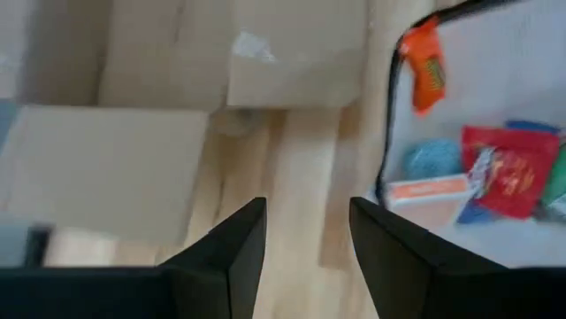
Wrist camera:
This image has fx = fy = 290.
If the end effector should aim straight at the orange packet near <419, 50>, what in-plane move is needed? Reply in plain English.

To point right at the orange packet near <419, 50>, I need to shift 11.0 centimeters right and 6.3 centimeters up.

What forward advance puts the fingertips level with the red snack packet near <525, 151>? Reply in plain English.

The red snack packet near <525, 151> lies ahead of the gripper tips, along the gripper axis, by 14.4 centimeters.

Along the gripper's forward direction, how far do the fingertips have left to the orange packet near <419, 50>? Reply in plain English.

Along the tool axis, the orange packet near <419, 50> sits beyond the tool tip by 17.8 centimeters.

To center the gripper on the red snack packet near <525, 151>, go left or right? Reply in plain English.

With respect to the fingers, the red snack packet near <525, 151> is located on the right.

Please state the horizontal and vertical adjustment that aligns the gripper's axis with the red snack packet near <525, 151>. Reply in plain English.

The in-plane displacement from the gripper axis to the red snack packet near <525, 151> amounts to 20.3 centimeters right and 2.2 centimeters down.

